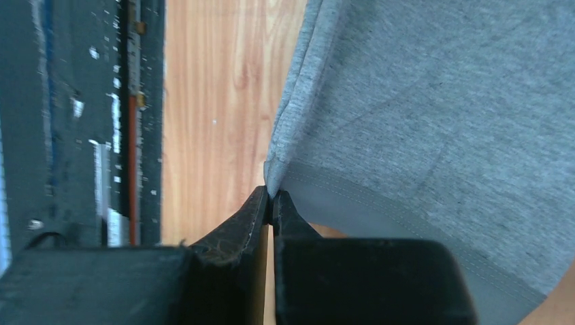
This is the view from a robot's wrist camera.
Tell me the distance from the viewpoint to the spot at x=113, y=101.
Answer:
20.9 centimetres
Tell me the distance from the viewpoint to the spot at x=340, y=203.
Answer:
16.6 centimetres
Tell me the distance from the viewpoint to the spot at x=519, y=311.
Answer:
15.1 centimetres
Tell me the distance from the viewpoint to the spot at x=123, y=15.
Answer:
20.2 centimetres
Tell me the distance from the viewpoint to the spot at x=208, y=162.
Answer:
19.5 centimetres
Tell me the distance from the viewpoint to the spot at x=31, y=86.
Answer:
22.1 centimetres
